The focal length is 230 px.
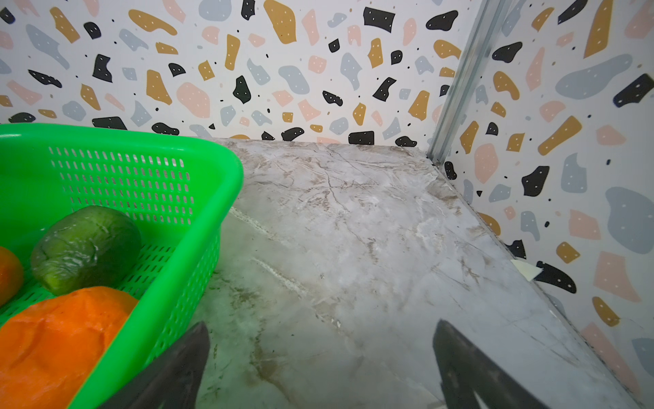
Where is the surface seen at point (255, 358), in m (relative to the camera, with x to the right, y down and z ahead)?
(-0.050, 0.110, 0.173)

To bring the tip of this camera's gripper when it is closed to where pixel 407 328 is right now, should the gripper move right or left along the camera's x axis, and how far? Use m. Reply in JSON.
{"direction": "right", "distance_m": 0.076}

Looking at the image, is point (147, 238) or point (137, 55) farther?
point (137, 55)

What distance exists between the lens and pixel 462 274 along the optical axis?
0.816 feet

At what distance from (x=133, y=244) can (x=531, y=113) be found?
1.653 ft

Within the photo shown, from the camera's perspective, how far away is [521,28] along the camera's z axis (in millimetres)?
340

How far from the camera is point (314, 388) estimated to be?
6.40 inches

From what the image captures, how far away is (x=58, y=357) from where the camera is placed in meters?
0.117

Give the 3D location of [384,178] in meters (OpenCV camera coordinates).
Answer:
(0.106, -0.039, 0.385)

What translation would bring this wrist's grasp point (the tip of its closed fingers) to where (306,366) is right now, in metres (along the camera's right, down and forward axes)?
(-0.010, 0.064, 0.078)

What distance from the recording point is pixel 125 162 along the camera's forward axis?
216mm

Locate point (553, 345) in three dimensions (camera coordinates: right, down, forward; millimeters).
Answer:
(202, 117, 199)

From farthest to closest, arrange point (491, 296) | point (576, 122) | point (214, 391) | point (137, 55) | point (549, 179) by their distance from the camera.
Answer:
point (137, 55), point (549, 179), point (576, 122), point (491, 296), point (214, 391)

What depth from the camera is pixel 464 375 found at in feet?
0.247

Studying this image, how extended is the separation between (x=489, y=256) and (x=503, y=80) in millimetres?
279

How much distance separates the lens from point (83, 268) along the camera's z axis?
167mm

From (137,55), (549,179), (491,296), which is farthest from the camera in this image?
(137,55)

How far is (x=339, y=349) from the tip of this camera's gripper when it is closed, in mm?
107

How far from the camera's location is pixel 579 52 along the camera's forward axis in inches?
10.74

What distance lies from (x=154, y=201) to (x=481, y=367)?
275 millimetres

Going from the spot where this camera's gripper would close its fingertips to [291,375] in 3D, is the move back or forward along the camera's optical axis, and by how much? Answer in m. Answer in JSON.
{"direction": "forward", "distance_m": 0.073}

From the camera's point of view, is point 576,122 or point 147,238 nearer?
point 147,238

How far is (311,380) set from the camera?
0.542ft

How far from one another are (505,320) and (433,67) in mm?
399

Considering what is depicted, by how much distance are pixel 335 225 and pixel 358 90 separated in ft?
0.914

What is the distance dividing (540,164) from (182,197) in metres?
0.447

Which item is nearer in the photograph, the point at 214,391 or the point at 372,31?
the point at 214,391
